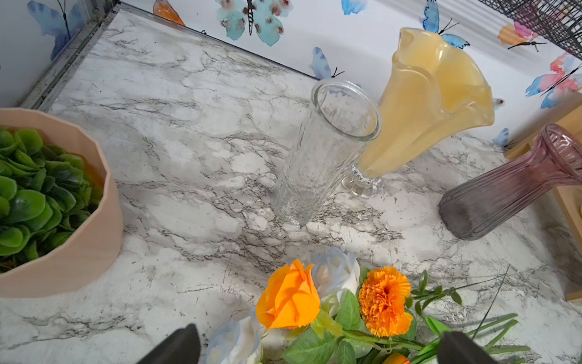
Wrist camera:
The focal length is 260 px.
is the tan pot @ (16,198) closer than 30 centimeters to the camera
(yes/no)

yes

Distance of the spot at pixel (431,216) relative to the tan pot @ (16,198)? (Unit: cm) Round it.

55 centimeters

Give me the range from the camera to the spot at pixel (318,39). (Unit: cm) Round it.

55 centimeters

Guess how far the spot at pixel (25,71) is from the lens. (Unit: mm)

449 millimeters

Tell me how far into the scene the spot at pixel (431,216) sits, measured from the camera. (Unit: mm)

478 millimeters

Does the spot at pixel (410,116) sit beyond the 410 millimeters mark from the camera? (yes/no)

no

